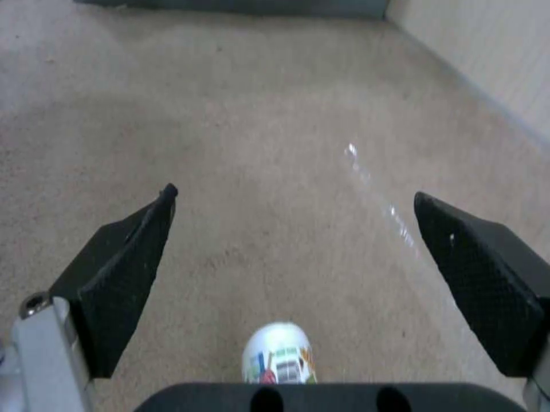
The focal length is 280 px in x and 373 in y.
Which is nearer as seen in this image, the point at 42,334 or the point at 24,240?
the point at 42,334

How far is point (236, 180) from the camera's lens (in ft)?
0.992

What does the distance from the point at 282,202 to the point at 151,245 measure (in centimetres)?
20.3

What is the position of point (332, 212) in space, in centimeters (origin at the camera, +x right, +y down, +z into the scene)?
(6.0, 0.3, 29.7)

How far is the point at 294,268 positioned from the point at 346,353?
6.8 cm

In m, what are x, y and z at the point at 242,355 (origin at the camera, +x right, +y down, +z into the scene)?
(-0.024, 0.080, 0.202)

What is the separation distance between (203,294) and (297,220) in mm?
108

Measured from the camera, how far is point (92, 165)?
0.287m

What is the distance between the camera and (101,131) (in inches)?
12.64

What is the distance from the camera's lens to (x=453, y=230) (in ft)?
0.315

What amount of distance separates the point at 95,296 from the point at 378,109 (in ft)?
1.480

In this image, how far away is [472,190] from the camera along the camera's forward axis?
36.2 cm

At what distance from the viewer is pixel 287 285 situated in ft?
0.788

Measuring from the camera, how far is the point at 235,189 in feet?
0.967

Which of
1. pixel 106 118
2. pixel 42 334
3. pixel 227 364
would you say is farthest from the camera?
pixel 106 118

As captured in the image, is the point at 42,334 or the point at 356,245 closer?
the point at 42,334

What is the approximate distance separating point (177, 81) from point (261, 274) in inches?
11.02

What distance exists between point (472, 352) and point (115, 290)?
269mm

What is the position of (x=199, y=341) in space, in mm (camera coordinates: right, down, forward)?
(-55, 72, 202)

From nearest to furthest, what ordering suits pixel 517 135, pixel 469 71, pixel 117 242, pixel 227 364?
pixel 117 242 < pixel 227 364 < pixel 517 135 < pixel 469 71

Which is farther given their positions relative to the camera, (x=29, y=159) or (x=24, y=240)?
(x=29, y=159)

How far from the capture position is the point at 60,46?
0.413 metres

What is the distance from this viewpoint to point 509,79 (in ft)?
1.779
